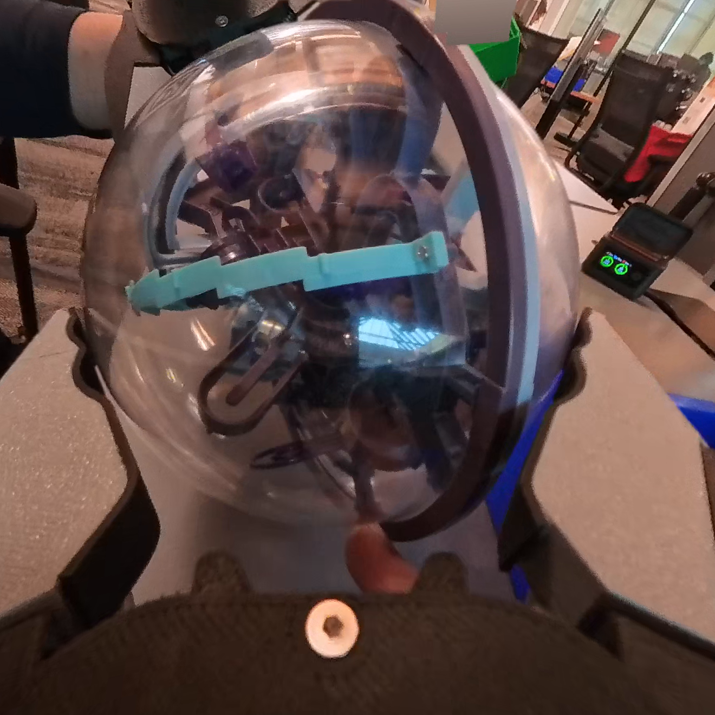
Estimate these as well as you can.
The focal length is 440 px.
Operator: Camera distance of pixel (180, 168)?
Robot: Approximately 100 millimetres
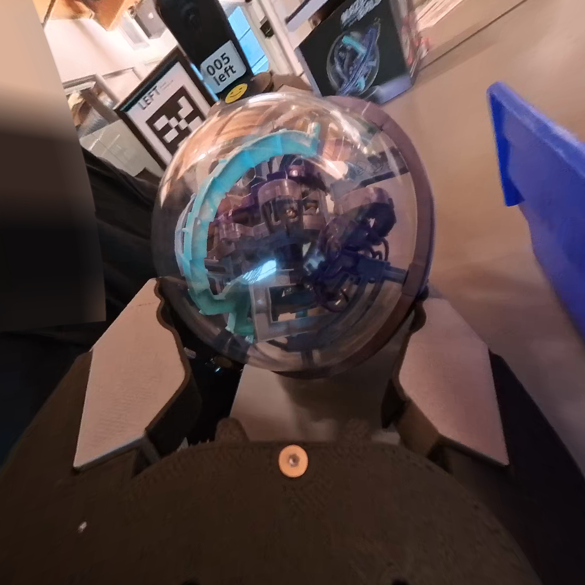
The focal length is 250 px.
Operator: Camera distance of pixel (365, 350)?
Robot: Approximately 109 millimetres
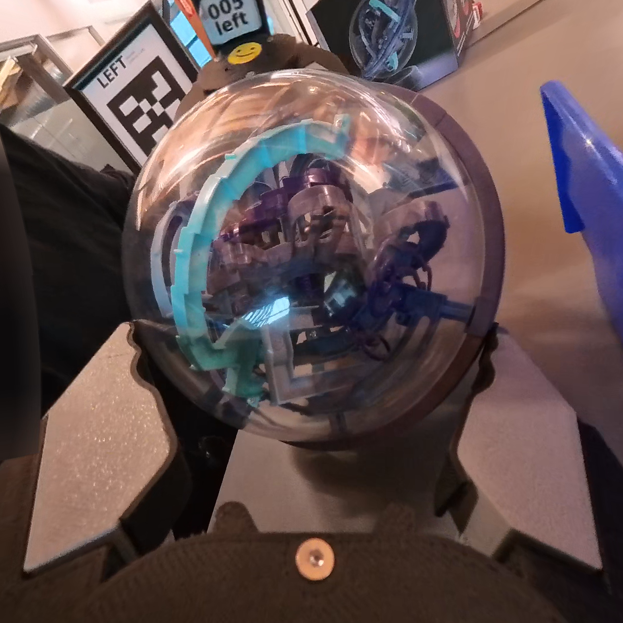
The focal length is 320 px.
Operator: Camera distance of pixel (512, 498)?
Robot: Approximately 59 millimetres
